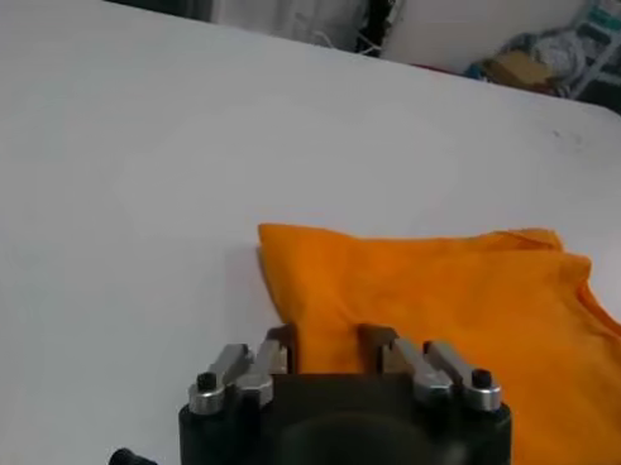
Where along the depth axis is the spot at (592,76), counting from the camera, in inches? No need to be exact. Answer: 91 in.
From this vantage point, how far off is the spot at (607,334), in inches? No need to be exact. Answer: 11 in.
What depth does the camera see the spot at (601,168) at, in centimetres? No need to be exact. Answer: 61 cm.
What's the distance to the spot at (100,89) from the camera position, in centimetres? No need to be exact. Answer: 35 cm.
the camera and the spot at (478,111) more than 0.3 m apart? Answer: Yes.
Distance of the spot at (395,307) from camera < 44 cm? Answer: Yes.
